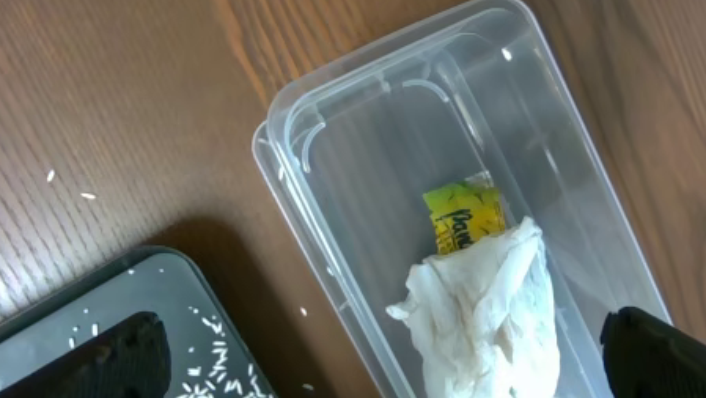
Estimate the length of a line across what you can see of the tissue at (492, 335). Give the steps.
Actual size ≈ 8.7 cm
Edge pixels: (423, 364), (552, 312)
Size in the image = √((552 − 423)² + (364 − 312)²) = 139 px
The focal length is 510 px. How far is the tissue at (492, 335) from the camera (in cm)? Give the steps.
Depth = focal length × actual size ÷ size in the image = 510 × 8.7 ÷ 139 = 31.9 cm
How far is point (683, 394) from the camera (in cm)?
6.8
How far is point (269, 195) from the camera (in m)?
0.304
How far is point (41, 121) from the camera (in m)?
0.274
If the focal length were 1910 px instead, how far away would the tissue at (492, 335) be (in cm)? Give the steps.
Depth = focal length × actual size ÷ size in the image = 1910 × 8.7 ÷ 139 = 119.5 cm
